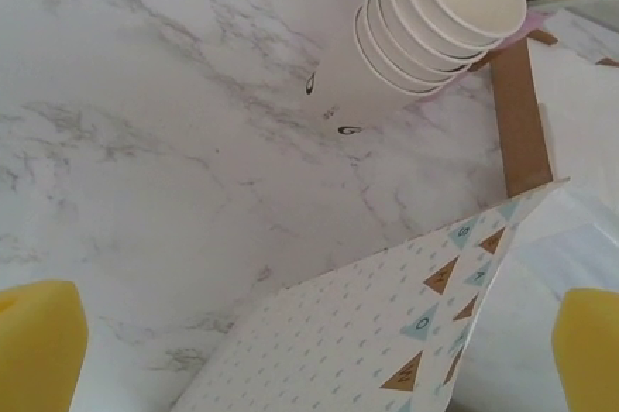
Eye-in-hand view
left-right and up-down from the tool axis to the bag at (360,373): 14 mm right / 89 mm down
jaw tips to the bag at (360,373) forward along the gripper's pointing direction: 59 mm
